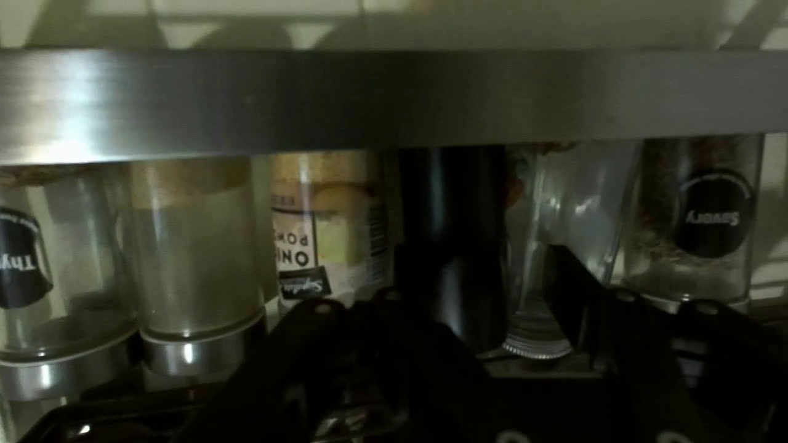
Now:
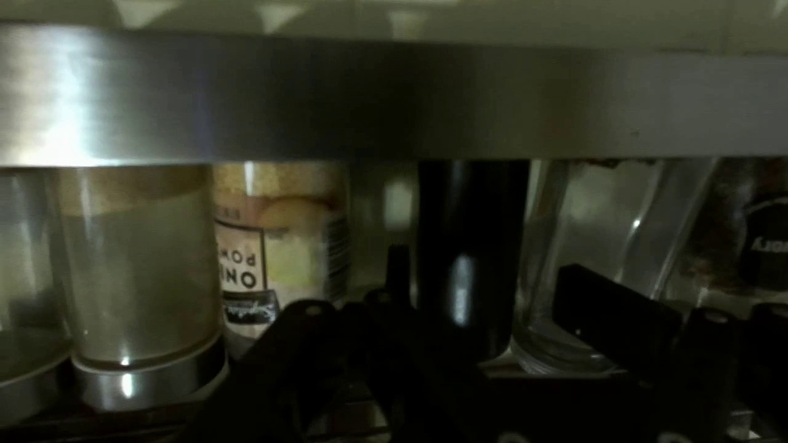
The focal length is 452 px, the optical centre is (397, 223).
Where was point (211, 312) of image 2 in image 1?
[255, 291]
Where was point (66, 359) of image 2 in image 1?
[135, 332]
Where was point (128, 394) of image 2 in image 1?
[189, 360]
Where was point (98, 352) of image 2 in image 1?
[163, 325]
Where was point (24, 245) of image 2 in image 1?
[97, 237]
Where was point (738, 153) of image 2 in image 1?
[702, 134]
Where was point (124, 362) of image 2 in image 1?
[186, 334]
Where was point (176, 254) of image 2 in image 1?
[226, 240]
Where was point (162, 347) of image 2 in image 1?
[216, 321]
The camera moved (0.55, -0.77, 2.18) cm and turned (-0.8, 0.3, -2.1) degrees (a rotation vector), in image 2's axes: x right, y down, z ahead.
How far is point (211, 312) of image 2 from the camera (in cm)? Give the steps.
Same point in image 1: (255, 291)
Lens distortion: small
With the camera's turn undone = (255, 291) rotated by (0.8, -0.3, 2.1) degrees = (250, 279)
Parallax in x = 250 - 211 = 39 px
Pixels from centre = 250 - 397 = -147 px
Depth = (focal length * move right - pixels from centre * move ahead) / parallax = (452 * 0.55 - (-147) * 2.18) / 39 = (248.6 - (-320.46)) / 39 = 569.06 / 39 = 14.6 cm
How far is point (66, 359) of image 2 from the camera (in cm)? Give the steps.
Same point in image 1: (135, 332)
Lens distortion: small
With the camera's turn undone = (135, 332) rotated by (0.8, -0.3, 2.1) degrees = (129, 316)
Parallax in x = 129 - 66 = 63 px
Pixels from centre = 129 - 397 = -268 px
Depth = (focal length * move right - pixels from centre * move ahead) / parallax = (452 * 0.55 - (-268) * 2.18) / 63 = (248.6 - (-584.24)) / 63 = 832.84 / 63 = 13.2 cm
